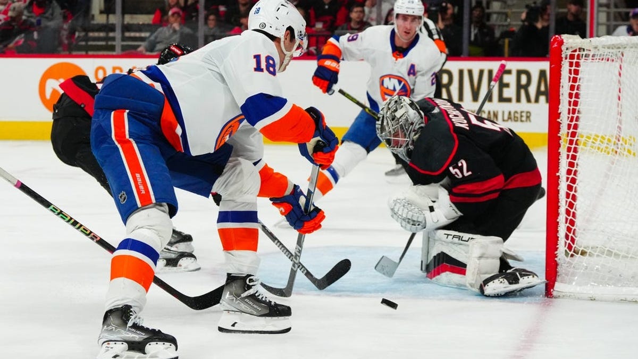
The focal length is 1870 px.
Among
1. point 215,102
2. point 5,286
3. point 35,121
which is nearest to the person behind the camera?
point 215,102

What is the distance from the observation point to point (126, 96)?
208 inches

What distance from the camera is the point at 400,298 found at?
6.42 meters

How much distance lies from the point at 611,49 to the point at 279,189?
1264 millimetres

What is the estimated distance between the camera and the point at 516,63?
15531mm

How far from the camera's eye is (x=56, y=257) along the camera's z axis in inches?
300

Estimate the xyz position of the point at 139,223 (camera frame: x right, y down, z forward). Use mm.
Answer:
(-463, 114, 4820)

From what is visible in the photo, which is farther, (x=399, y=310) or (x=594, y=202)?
(x=594, y=202)

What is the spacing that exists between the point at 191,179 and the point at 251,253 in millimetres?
331

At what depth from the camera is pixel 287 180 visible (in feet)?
20.7

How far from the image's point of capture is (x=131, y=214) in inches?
193

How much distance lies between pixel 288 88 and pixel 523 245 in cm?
747

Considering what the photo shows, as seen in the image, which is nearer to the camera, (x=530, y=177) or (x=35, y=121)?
(x=530, y=177)

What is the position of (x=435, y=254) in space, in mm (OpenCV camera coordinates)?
(426, 275, 6859)

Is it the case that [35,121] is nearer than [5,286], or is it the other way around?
[5,286]

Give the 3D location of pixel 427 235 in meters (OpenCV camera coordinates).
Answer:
(0.41, 0.21, 7.01)

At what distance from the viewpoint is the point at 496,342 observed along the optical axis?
535 cm

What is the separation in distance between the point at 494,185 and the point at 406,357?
1.63m

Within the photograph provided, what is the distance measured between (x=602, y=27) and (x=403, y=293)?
1035 centimetres

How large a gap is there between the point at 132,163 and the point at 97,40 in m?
11.0

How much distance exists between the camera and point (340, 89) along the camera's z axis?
10.7 metres

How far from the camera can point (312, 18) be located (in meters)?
16.5

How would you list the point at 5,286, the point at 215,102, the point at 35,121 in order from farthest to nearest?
the point at 35,121
the point at 5,286
the point at 215,102
